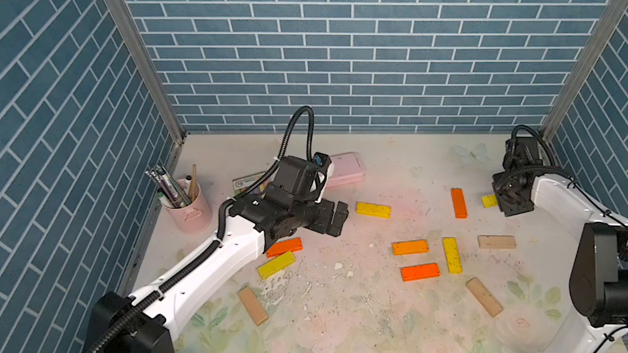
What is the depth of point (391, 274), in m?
0.937
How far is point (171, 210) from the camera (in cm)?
94.2
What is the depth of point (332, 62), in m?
1.074
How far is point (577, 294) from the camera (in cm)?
53.8
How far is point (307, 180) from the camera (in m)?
0.649
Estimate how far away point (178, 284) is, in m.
0.461
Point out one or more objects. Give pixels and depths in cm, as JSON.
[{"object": "orange block centre low", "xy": [423, 270], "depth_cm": 94.5}, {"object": "wooden block right low", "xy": [491, 305], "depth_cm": 88.4}, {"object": "pens in cup", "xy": [175, 195], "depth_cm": 94.3}, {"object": "wooden block", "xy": [256, 311], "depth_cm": 87.7}]
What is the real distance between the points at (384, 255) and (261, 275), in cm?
30.2
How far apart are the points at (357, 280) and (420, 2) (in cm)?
68.8
